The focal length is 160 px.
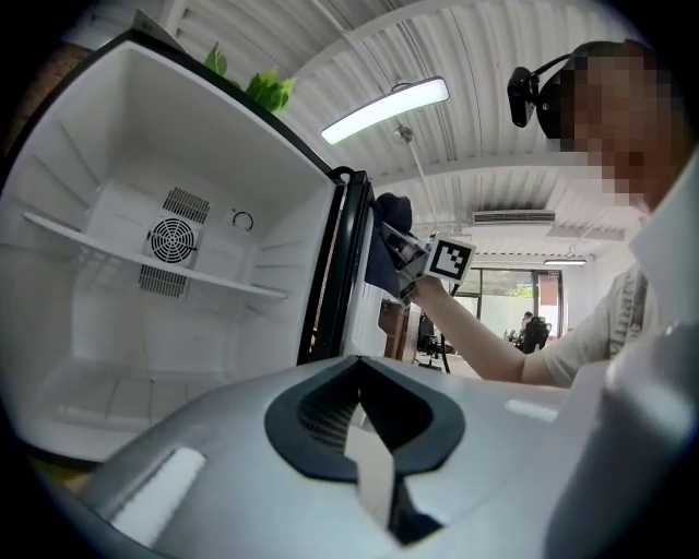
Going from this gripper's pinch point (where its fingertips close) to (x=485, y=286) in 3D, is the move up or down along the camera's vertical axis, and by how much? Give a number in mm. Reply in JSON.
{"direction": "down", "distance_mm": 228}

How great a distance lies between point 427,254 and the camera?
0.24 metres

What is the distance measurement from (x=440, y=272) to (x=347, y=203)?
18.2 centimetres

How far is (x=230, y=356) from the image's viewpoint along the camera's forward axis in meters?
0.29

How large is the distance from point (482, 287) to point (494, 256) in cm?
88.4

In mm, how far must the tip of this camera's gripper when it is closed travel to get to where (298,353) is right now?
147

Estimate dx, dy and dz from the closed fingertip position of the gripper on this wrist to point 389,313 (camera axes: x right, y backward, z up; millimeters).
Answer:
(277, -1138, -242)

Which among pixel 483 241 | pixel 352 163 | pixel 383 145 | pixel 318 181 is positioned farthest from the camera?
pixel 483 241

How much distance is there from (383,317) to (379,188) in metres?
1.97

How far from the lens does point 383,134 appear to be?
1.58 m

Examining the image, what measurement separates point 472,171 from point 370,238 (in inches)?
90.11

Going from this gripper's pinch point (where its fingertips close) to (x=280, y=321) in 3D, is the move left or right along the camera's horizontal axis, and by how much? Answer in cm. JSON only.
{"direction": "left", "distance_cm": 12.1}

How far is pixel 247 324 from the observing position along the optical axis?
29.0cm

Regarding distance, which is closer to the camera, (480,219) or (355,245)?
(355,245)

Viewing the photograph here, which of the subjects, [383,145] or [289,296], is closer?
[289,296]

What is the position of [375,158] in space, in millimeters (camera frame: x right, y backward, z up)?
(308, -1978, 1610)

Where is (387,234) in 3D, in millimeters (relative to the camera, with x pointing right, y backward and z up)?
(62, -288, 75)

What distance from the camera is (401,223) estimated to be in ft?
0.92

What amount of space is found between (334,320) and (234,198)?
1.103 feet

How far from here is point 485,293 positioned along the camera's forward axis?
11.981 ft

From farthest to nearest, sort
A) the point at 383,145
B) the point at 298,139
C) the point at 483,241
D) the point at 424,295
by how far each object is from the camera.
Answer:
the point at 483,241 > the point at 383,145 > the point at 424,295 > the point at 298,139

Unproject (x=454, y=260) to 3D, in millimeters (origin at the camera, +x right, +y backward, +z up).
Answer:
(158, -232, 24)

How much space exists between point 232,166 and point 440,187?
2762mm

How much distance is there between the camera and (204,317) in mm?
263

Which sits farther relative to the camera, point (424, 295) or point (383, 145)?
point (383, 145)

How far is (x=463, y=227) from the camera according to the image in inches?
104.13

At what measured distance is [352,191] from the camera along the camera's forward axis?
25.2 cm
